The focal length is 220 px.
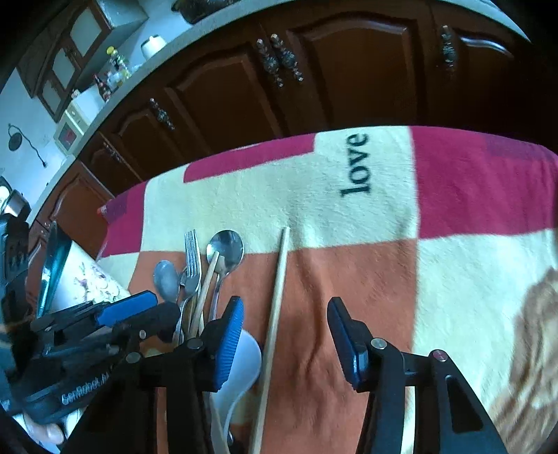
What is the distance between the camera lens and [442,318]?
0.111 meters

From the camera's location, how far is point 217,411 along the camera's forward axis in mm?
120

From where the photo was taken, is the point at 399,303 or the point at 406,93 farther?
the point at 406,93

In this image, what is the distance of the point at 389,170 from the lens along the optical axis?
0.147 metres

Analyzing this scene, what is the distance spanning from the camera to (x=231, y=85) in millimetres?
449

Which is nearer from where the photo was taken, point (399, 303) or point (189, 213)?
point (399, 303)

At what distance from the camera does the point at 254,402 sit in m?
0.126

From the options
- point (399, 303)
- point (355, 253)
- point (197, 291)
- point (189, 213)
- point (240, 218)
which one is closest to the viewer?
point (399, 303)

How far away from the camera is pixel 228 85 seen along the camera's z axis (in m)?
0.450

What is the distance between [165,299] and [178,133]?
0.646m

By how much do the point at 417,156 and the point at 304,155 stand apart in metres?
0.098

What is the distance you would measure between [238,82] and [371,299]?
0.588 metres

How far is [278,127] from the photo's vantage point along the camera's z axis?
1.827 ft

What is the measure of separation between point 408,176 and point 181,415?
191 mm

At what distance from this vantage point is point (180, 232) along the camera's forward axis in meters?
0.241

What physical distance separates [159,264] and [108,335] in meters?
0.145

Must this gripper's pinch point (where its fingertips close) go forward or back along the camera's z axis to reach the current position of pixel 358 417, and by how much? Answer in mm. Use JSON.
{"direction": "back", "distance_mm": 30}

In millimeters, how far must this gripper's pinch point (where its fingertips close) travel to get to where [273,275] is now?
52

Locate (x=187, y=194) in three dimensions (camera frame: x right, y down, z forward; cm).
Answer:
(-11.2, -6.4, 23.5)

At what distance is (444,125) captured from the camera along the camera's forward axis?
38.7 cm

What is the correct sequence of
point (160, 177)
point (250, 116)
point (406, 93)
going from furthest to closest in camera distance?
point (250, 116)
point (406, 93)
point (160, 177)

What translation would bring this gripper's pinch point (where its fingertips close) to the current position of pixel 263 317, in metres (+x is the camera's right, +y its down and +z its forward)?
(-0.014, 0.018, 0.033)

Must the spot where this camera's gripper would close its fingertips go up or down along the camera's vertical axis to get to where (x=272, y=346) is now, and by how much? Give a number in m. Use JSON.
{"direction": "down", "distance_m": 0.034}

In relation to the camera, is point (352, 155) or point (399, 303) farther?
point (352, 155)

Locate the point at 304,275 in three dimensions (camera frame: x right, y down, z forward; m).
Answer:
(0.018, 0.021, 0.167)

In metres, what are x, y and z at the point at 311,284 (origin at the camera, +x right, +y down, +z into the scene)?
(0.024, 0.028, 0.161)

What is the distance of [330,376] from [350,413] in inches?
1.21
